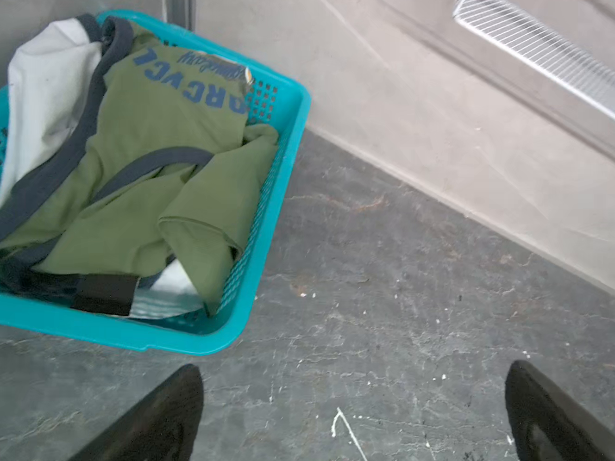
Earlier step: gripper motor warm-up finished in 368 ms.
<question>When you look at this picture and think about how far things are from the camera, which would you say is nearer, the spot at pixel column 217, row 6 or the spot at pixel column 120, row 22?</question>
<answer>the spot at pixel column 120, row 22</answer>
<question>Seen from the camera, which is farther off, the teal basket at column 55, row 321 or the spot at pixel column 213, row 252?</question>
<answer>the spot at pixel column 213, row 252</answer>
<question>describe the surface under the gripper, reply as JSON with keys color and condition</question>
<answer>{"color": "dark grey", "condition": "scuffed and speckled with light marks"}</answer>
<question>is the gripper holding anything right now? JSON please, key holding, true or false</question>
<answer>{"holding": false}</answer>
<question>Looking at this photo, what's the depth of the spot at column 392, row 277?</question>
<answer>roughly 17.8 inches</answer>
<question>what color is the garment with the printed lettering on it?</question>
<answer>It's olive green with dark blue lettering.</answer>
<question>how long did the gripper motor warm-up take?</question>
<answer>The gripper motor warm-up took 368 ms.</answer>
